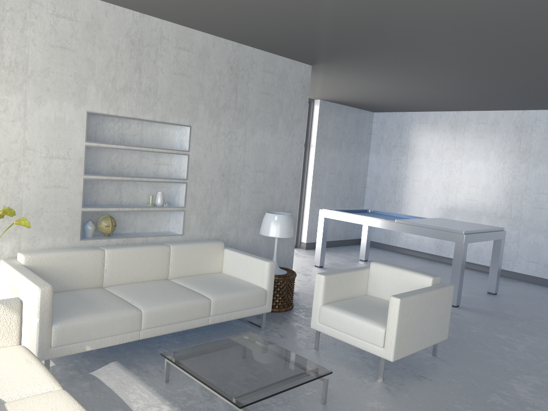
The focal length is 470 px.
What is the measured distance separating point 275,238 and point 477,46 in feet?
7.99

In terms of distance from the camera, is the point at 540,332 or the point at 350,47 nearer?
the point at 350,47

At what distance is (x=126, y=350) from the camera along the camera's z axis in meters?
3.37

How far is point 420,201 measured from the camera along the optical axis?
8167mm

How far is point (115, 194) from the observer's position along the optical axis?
4.04m

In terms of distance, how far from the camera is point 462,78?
5.14 m

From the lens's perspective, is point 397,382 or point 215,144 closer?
point 397,382

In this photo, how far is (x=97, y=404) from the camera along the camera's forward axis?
263 centimetres

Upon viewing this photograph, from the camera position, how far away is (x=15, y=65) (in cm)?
320

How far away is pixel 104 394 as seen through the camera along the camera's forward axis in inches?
108

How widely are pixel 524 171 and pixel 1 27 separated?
6720 mm

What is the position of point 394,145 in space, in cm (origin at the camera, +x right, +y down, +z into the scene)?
(216, -107, 854)

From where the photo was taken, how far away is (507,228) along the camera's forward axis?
7.14 m

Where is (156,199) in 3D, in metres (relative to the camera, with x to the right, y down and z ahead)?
(-1.04, -0.05, 4.19)

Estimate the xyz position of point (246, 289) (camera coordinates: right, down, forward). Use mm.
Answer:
(-218, 681, 3836)

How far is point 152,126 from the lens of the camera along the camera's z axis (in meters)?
4.19

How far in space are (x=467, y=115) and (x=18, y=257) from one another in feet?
22.1

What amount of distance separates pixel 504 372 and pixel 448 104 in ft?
14.8

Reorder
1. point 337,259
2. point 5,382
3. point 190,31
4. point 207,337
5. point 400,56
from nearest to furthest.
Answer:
point 5,382 → point 207,337 → point 190,31 → point 400,56 → point 337,259

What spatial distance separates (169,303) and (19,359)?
1174 millimetres

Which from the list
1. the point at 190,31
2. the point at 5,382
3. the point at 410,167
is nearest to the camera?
the point at 5,382

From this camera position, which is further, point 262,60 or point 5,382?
point 262,60

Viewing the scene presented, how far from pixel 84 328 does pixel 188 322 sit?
2.53 feet
